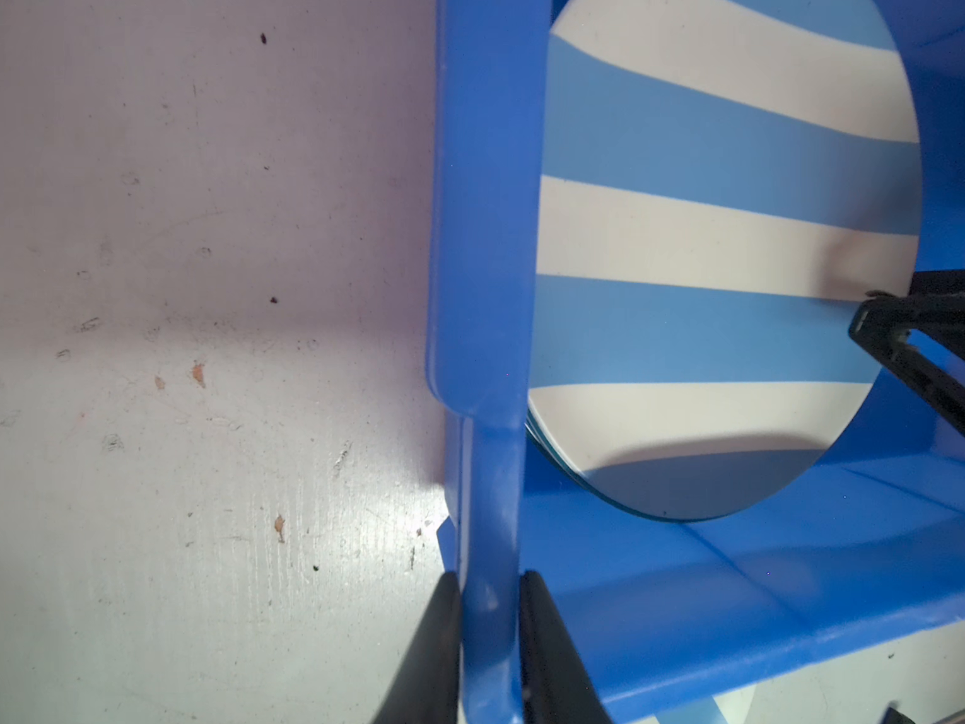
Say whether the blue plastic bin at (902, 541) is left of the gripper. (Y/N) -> N.
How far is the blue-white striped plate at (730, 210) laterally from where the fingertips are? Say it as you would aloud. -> Right: four inches.
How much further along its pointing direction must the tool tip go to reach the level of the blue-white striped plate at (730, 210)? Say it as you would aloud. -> Four inches.
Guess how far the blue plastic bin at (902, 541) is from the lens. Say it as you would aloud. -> Seven inches.
